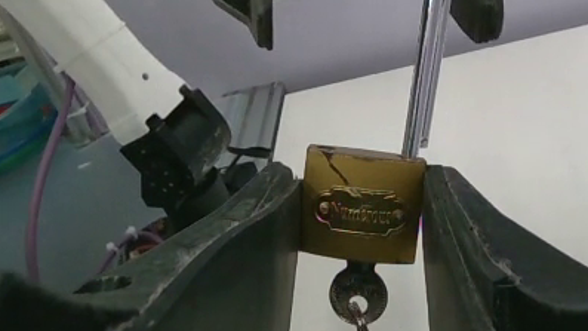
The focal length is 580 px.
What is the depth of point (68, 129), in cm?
84.3
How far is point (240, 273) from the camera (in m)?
0.08
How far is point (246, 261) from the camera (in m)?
0.09
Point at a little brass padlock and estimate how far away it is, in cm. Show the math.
Location: (363, 195)
Endpoints: (354, 260), (367, 152)
Span in the image = √((367 − 354)² + (260 − 152)²) = 109 px
Actual span ≈ 2.5 cm
Distance from the camera = focal length × actual span / span in the image = 580 × 2.5 / 109 = 13.3 cm
